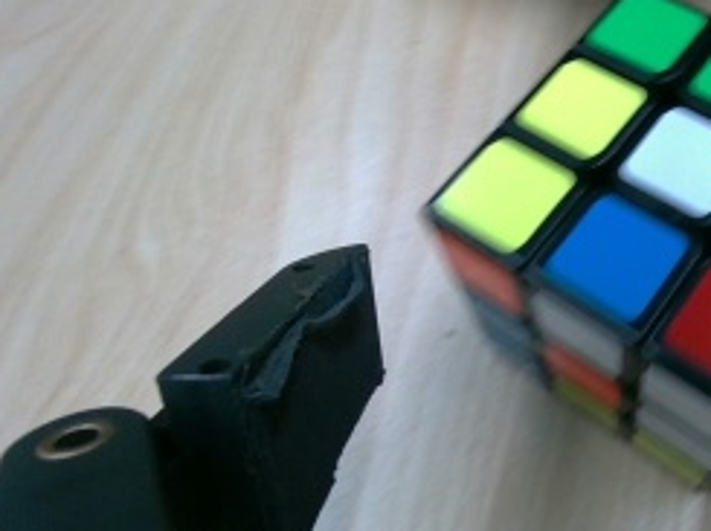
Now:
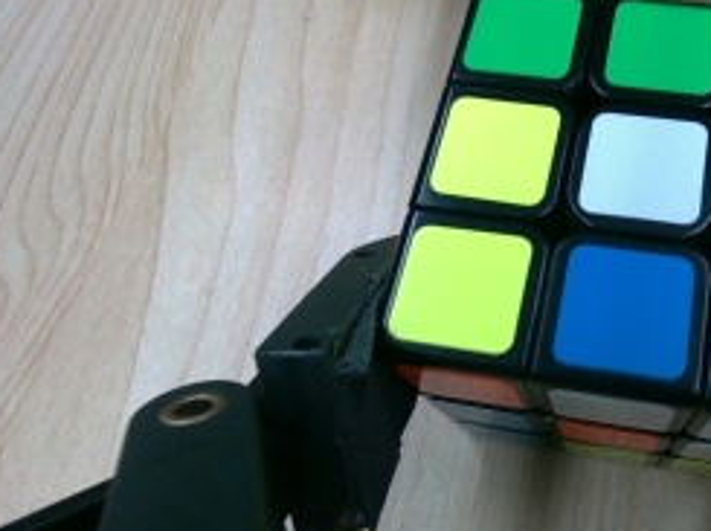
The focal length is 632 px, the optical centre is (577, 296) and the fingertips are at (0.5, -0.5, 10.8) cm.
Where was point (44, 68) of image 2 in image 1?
[179, 77]
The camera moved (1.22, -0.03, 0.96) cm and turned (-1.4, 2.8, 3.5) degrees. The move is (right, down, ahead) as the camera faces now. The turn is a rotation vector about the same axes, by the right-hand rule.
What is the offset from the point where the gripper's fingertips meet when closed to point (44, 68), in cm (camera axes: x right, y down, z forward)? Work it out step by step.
Same point in image 1: (179, 77)
Lens distortion: small
Without the rotation = (179, 77) rotated by (1.4, -2.8, -3.5) degrees = (117, 79)
Parallax in x = 117 - 44 = 73 px
Pixels from centre = 117 - 577 = -460 px
Depth = (focal length * move right - pixels from centre * move ahead) / parallax = (632 * 1.22 - (-460) * 0.96) / 73 = (771.04 - (-441.6)) / 73 = 1212.64 / 73 = 16.6 cm
Right of the camera ~ -14.2 cm
Down from the camera ~ -6.1 cm
Offset = (right, down, depth) - fingertips = (-14.2, -6.1, 16.6) - (0.5, -0.5, 10.8) = (-14.7, -5.6, 5.8) cm
Is that point where the fingertips would close? no
